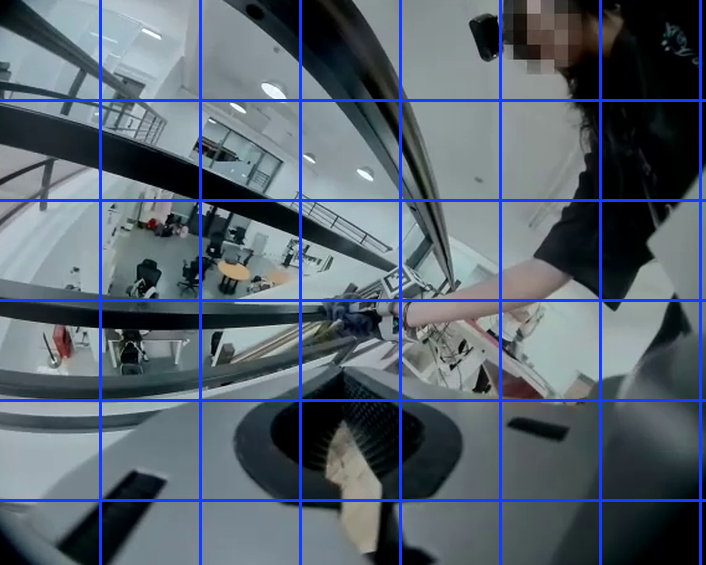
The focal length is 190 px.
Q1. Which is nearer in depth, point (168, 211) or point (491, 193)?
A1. Point (491, 193).

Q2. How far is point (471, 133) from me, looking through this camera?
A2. About 2.26m.

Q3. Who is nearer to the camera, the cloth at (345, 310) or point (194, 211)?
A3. The cloth at (345, 310).

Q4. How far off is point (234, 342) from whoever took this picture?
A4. About 2.48m.

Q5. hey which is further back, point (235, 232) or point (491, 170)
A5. Point (235, 232).

